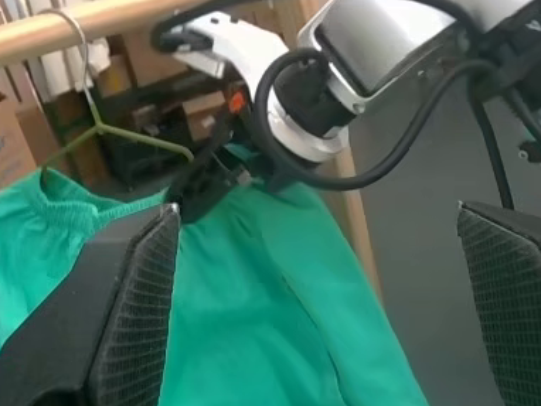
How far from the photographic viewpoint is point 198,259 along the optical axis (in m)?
0.347

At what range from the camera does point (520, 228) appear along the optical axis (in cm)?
8.9

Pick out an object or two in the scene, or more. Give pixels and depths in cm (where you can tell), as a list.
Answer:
- pale wooden rod [33,44]: 37.7 cm
- thin wire hanger [125,132]

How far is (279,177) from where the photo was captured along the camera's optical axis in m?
0.316

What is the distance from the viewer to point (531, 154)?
270mm

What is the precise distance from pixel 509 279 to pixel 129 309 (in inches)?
2.27

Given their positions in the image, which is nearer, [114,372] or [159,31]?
[114,372]

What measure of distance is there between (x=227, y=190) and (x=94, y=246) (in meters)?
0.236

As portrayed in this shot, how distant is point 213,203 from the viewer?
1.072ft

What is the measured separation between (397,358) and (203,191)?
0.143m

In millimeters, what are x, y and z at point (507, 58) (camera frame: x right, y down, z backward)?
(112, -68, -259)

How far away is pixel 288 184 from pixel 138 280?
249 millimetres

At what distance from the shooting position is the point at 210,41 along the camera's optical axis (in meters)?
0.307

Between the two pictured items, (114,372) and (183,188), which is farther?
(183,188)

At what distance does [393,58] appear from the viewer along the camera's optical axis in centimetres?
26.5

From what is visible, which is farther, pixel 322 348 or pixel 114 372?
pixel 322 348

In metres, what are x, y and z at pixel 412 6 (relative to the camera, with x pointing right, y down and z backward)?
(0.068, -0.093, -0.260)

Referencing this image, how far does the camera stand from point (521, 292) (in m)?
0.083
